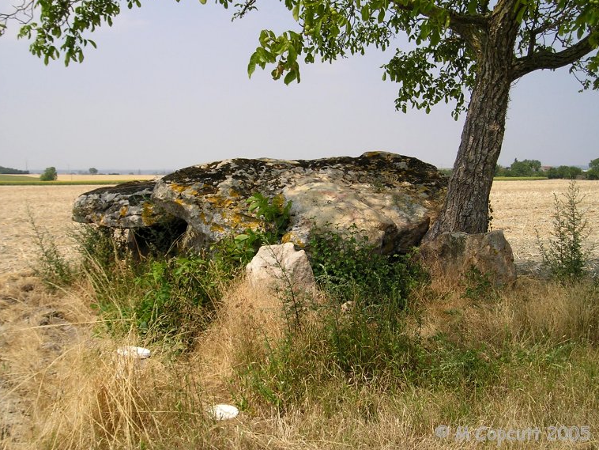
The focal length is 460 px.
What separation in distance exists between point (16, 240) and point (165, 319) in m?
7.81

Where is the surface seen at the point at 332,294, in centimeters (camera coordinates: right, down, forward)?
(33, 71, 470)

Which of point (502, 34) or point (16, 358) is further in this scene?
point (502, 34)

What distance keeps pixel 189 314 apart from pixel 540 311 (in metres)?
3.59

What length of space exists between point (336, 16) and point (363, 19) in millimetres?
680

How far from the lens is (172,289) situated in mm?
5216

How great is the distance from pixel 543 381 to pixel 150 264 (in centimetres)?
499

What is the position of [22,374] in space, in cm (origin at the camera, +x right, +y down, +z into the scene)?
(-225, 121, 373)

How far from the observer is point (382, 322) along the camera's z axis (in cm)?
400

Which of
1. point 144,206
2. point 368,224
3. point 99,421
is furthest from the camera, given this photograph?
point 144,206

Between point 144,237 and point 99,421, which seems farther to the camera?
point 144,237

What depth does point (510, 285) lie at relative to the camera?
19.5ft

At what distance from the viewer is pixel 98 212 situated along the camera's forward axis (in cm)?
748

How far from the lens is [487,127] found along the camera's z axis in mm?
6590

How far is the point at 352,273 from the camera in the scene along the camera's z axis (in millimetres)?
5316

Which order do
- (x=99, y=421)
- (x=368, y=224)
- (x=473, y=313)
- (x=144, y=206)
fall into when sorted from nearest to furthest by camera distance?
(x=99, y=421)
(x=473, y=313)
(x=368, y=224)
(x=144, y=206)

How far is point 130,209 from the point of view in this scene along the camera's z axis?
723 centimetres

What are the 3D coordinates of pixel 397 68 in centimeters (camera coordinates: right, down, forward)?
(192, -308, 911)

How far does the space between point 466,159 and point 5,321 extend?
6.41m

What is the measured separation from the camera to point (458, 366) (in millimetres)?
3617

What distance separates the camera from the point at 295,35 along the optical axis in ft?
14.3

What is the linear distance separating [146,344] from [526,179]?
4820cm

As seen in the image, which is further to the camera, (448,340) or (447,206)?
(447,206)
